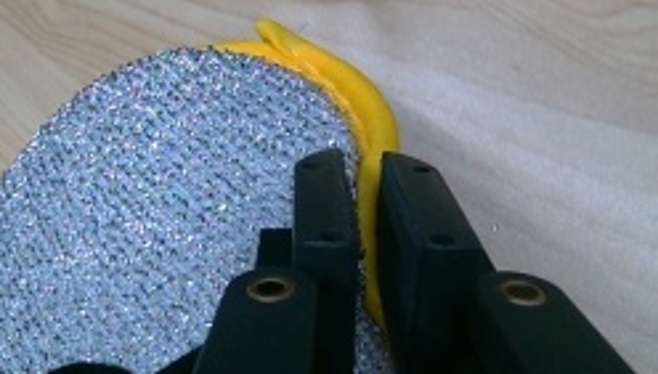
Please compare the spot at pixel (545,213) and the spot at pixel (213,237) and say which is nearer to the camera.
the spot at pixel (213,237)

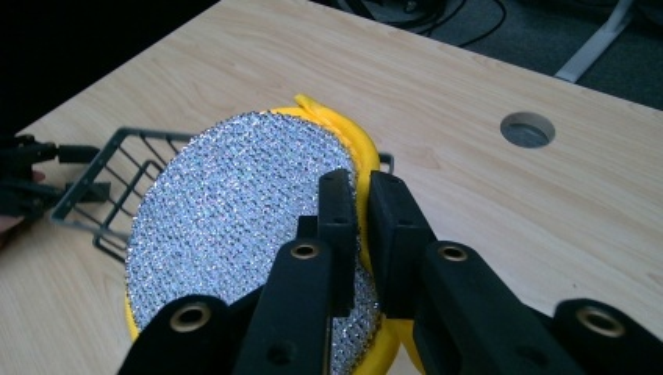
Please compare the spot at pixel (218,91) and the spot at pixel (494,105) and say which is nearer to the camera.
the spot at pixel (494,105)

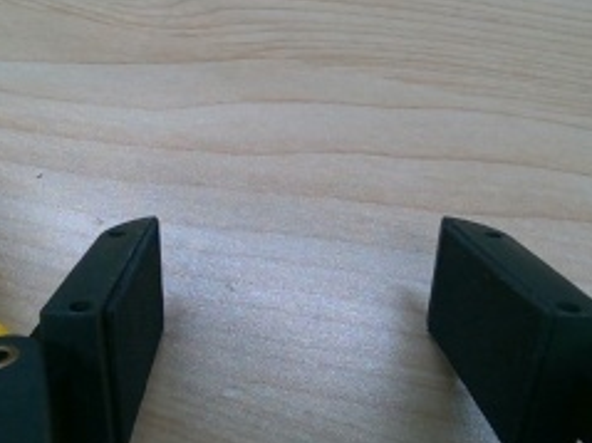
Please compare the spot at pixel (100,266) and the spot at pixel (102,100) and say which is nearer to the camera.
the spot at pixel (100,266)

